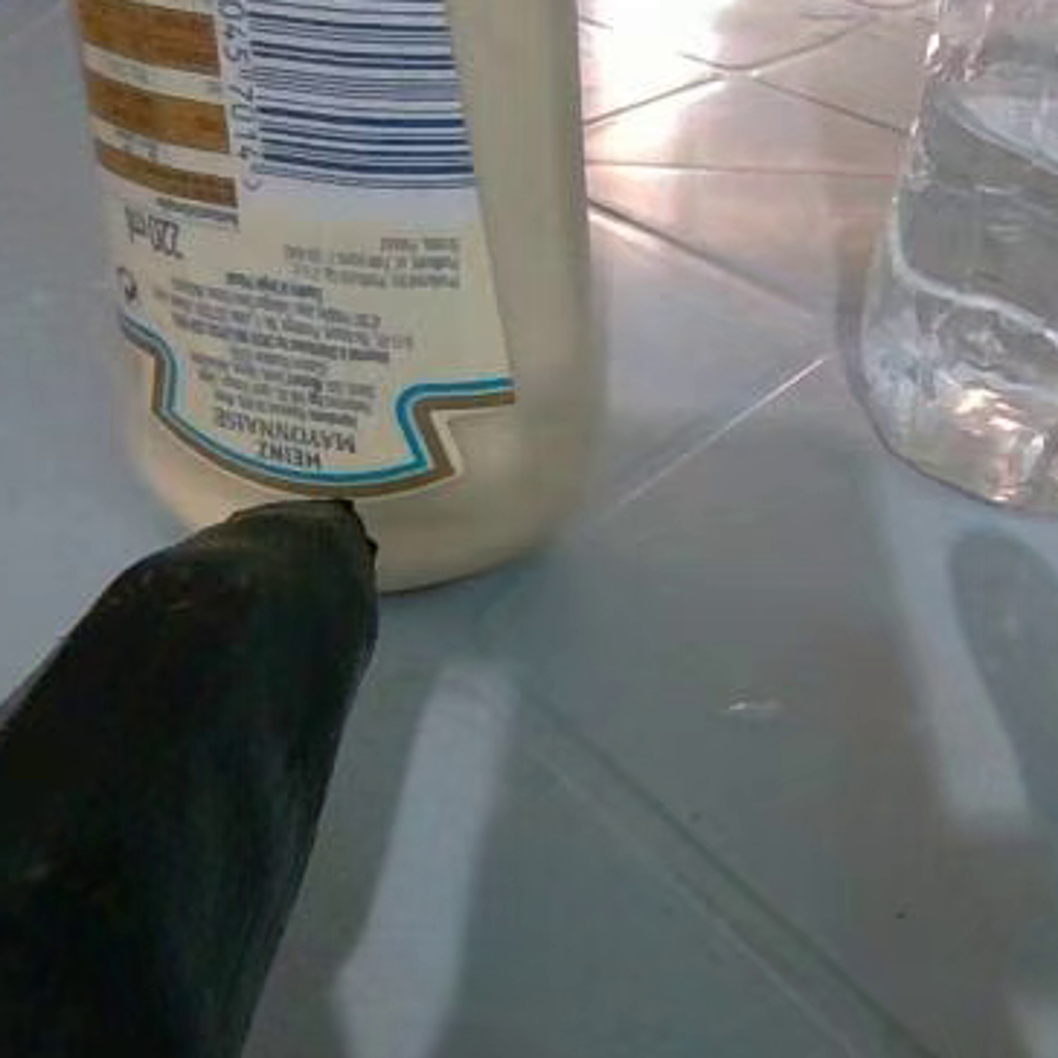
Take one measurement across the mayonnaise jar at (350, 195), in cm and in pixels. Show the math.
Physical size ≈ 4.9 cm
Opposite edges: (103, 199), (582, 192)
Size in pixels = √((582 − 103)² + (199 − 192)²) = 479 px
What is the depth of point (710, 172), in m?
0.269
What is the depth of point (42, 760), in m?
0.062
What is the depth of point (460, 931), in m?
0.109
